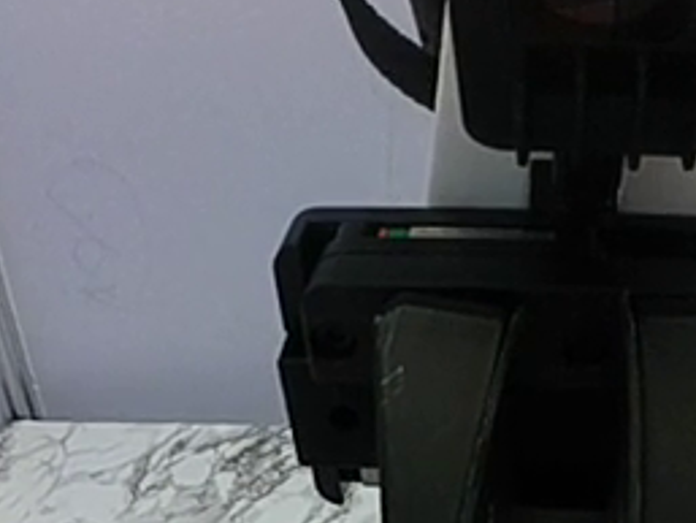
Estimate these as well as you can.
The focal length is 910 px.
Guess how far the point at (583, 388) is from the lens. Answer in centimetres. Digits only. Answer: 14.3
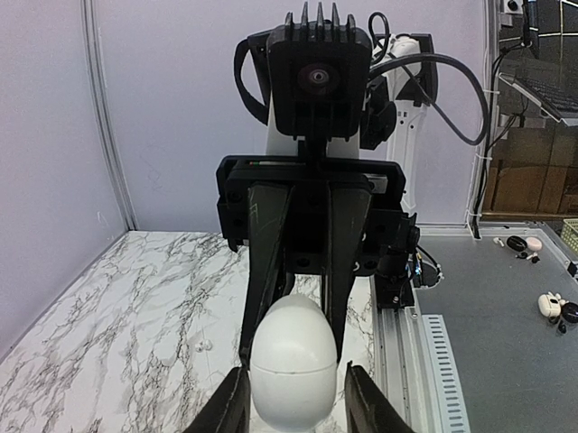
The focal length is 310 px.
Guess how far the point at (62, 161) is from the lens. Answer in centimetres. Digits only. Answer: 62.4
